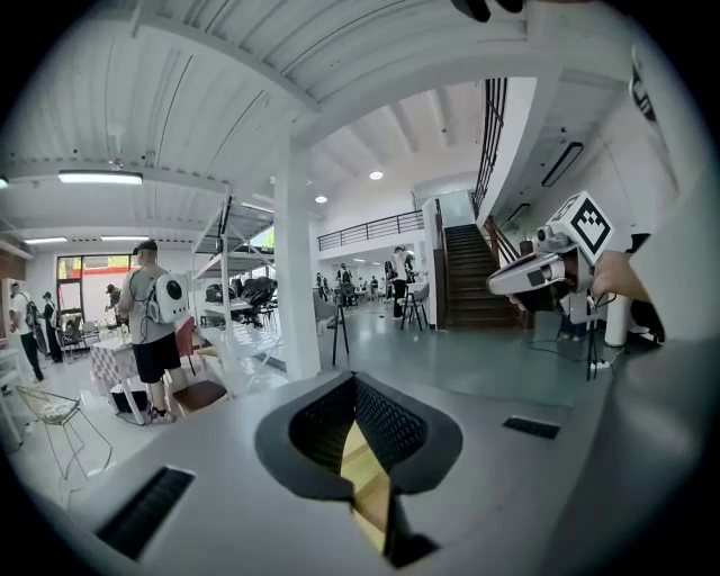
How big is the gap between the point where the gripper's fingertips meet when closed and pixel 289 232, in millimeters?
1435

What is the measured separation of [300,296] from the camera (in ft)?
4.602

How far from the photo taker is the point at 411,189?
641.9cm

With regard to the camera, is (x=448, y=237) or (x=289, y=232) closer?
(x=289, y=232)

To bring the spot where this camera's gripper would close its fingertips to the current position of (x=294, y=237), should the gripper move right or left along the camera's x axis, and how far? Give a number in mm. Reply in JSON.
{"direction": "left", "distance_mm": 542}

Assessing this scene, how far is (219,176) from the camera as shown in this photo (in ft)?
6.054

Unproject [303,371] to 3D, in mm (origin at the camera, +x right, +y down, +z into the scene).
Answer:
(-468, 746, 1351)

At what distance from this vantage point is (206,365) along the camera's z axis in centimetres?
193.2

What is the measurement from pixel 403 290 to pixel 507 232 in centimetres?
456.2

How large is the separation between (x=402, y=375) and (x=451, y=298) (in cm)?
216.2

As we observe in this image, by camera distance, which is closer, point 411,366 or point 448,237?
point 411,366

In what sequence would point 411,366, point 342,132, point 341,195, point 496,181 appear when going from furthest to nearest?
point 341,195
point 342,132
point 496,181
point 411,366

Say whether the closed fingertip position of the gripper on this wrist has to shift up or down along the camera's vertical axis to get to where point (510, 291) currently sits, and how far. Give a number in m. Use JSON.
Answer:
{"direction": "up", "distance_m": 0.046}

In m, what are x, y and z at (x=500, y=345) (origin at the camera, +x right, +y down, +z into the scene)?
(1.668, 0.695, 1.569)

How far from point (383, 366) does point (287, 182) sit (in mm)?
1943

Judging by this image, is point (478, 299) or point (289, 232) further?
point (478, 299)

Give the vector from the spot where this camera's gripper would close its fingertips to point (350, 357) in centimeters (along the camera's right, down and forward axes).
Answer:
(-8.2, 75.7, 174.0)

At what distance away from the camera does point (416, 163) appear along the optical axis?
6.116 m

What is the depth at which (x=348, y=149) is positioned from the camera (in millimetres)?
5455

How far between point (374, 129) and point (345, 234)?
175.13 inches

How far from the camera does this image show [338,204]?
785.8cm

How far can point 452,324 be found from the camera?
251.4cm

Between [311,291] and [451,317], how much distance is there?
2.354 metres

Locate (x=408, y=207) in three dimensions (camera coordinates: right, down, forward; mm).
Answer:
(2160, -3286, 6505)

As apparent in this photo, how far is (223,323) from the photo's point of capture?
2.182 meters

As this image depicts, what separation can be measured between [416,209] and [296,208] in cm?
651.1

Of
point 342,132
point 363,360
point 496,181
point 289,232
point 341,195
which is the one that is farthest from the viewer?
point 341,195
